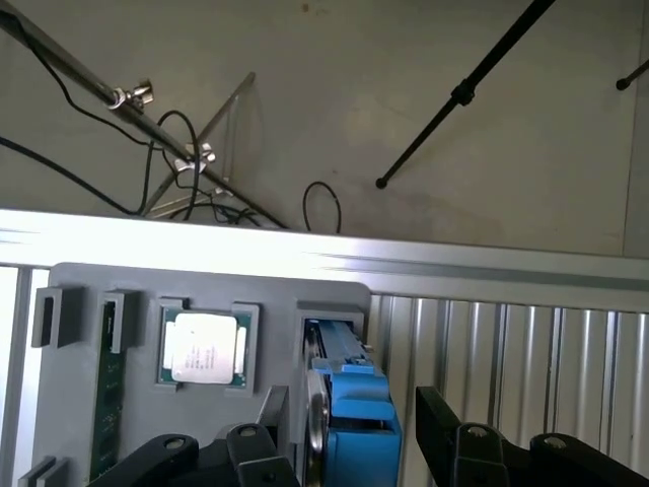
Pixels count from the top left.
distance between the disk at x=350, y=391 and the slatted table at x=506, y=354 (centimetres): 21
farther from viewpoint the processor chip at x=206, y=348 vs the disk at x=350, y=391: processor chip
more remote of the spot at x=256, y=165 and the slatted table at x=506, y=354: spot at x=256, y=165
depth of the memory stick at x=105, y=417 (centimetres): 24
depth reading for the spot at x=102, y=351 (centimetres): 23
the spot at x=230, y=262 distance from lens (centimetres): 26
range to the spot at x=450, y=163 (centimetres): 114
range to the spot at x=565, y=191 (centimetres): 115
